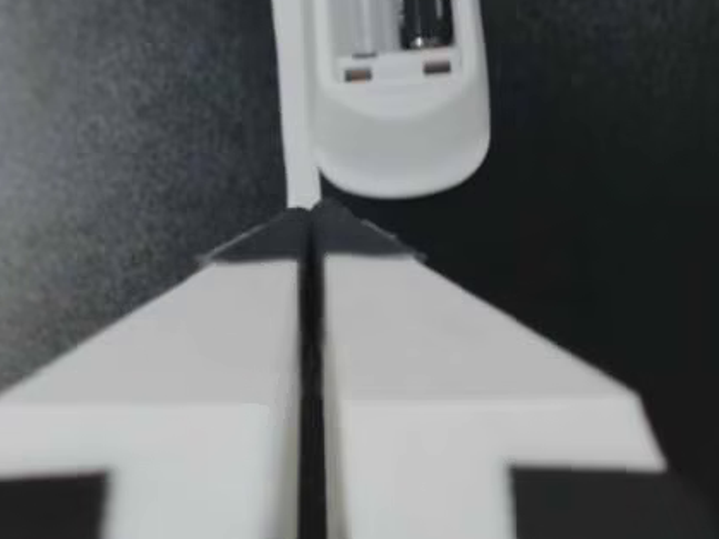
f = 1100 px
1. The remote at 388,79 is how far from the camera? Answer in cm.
27.1
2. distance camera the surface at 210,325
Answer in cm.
8.4
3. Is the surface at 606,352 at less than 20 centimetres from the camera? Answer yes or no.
no
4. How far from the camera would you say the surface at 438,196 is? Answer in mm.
295
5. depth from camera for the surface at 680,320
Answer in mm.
294
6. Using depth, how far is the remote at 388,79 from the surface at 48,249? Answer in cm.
10.3
